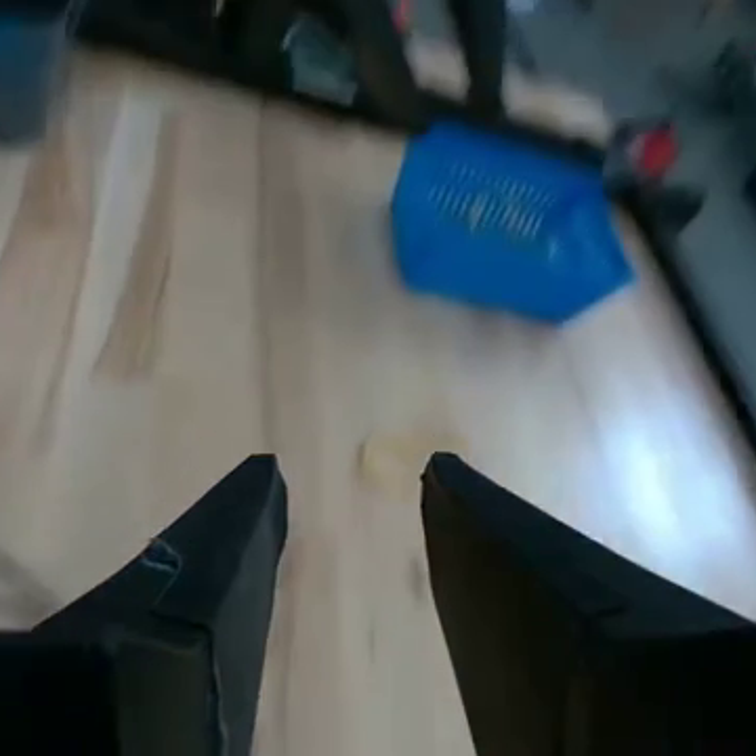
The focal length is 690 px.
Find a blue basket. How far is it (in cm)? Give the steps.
Pixel: (532, 217)
Edges: (396, 197), (621, 255)
Apparent size = √((621 - 396)² + (255 - 197)²) = 232 px
Physical size ≈ 15.6 cm
Depth = focal length × physical size / apparent size = 690 × 15.6 / 232 = 46.4 cm
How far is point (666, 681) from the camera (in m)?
0.05
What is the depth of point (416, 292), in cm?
44.4
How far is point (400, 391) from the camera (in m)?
0.39
